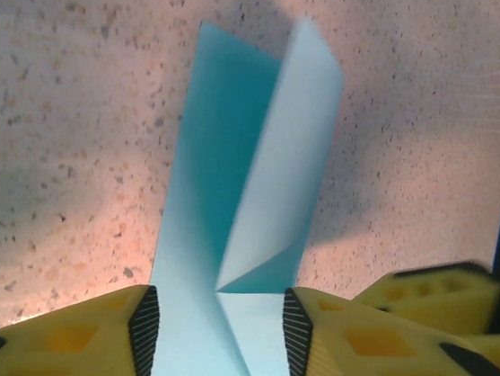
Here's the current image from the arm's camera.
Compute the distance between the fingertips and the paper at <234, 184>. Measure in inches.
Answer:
2.9 inches
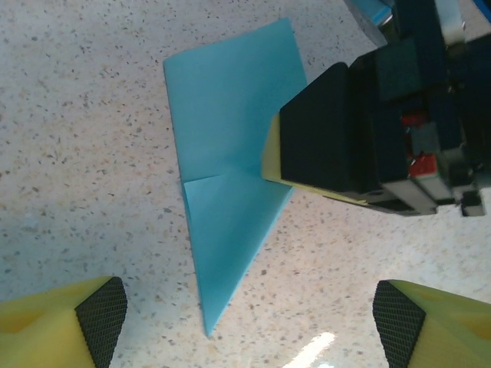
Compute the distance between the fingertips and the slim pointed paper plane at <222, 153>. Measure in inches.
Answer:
5.3 inches
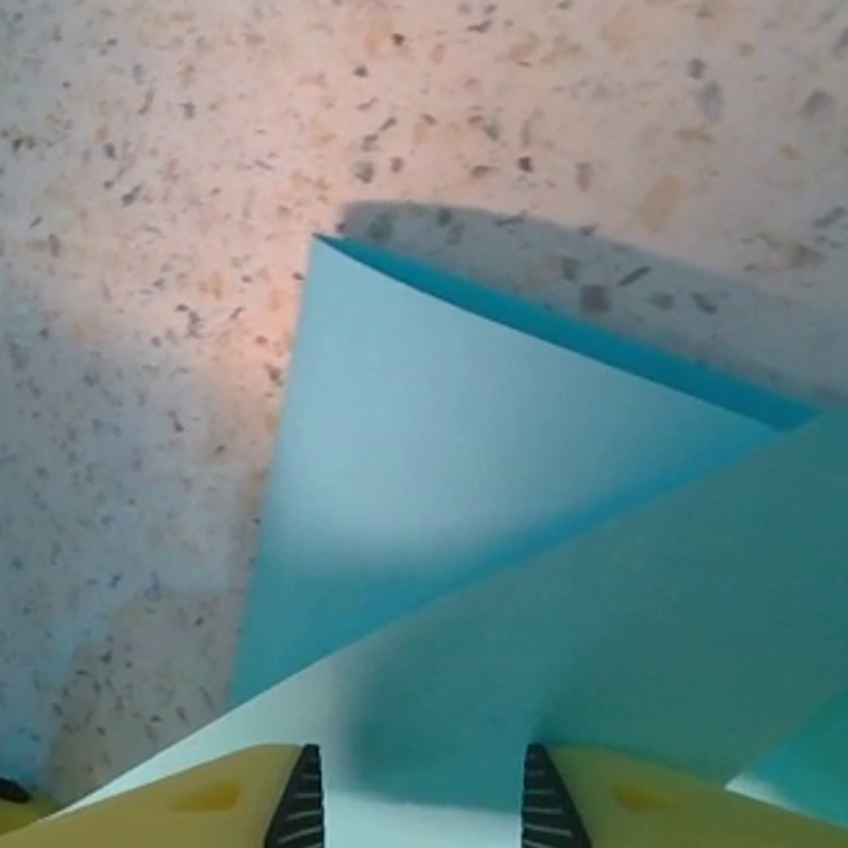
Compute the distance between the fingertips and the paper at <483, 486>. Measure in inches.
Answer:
1.3 inches
